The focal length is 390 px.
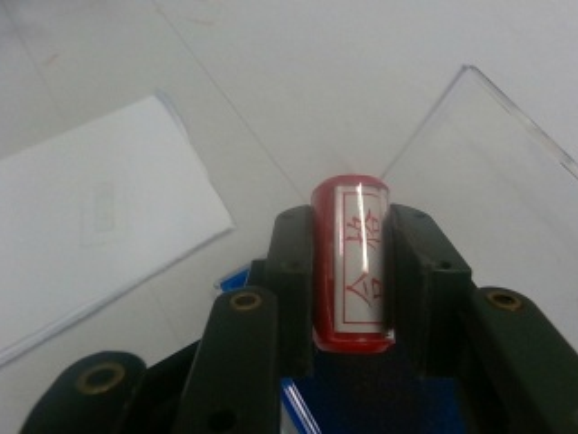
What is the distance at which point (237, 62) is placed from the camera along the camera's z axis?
0.268 metres

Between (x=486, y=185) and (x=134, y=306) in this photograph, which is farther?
(x=486, y=185)

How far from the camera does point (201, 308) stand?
0.194m

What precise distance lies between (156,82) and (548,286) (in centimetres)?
26.1

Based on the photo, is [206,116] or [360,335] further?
[206,116]

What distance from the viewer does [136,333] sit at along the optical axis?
0.621 feet

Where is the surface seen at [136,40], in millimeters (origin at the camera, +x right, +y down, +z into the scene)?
(-105, -122, 277)

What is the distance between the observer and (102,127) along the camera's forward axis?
242mm

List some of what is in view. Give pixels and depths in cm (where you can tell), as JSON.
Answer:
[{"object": "small red stamp", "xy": [351, 263], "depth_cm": 8.9}, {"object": "clear lid", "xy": [519, 198]}]

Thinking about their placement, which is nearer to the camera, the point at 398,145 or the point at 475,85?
the point at 398,145

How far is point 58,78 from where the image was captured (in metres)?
0.261

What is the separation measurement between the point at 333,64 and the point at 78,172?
0.172m

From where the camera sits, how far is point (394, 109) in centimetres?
24.8

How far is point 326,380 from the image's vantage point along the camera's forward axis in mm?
164

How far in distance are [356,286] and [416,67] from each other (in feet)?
0.739

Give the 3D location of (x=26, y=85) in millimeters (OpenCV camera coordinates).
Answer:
(-166, -83, 259)

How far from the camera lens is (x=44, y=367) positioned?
183 mm

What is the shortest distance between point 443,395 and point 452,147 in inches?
5.65
